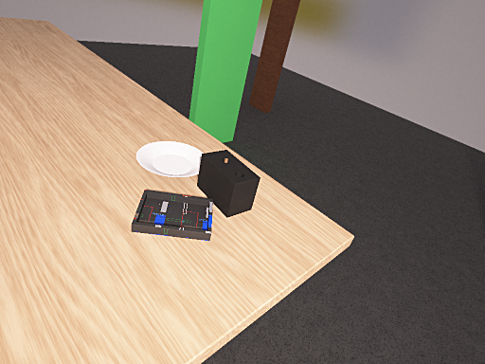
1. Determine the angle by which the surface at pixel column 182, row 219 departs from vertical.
roughly 90°
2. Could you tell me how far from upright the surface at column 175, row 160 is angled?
roughly 90°
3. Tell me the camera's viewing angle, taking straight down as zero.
roughly 58°
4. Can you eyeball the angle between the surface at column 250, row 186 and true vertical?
roughly 0°
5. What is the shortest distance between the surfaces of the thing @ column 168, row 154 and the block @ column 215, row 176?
roughly 1.1 cm
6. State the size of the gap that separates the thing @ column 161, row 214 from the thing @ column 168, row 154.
roughly 4.8 cm
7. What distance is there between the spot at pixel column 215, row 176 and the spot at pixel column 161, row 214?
roughly 11.7 cm
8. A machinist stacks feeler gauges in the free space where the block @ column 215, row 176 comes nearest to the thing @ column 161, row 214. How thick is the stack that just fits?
roughly 0.7 cm
